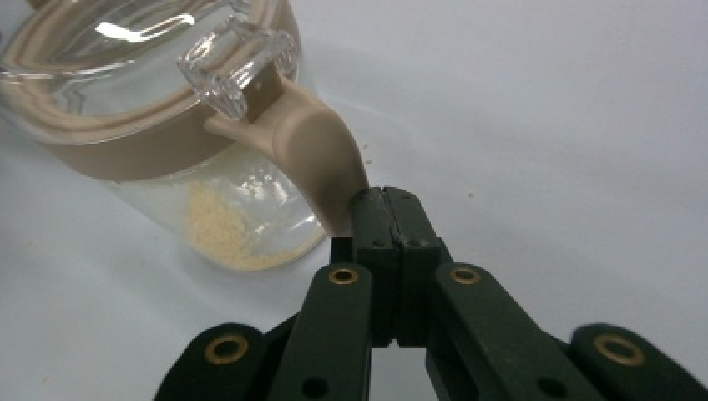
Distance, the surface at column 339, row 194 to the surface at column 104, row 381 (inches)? Just about 5.3 inches.
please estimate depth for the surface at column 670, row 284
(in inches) I'd estimate 5.2 inches.
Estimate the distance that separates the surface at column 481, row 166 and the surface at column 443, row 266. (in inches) roughly 4.2 inches
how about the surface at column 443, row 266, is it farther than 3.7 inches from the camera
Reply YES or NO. NO
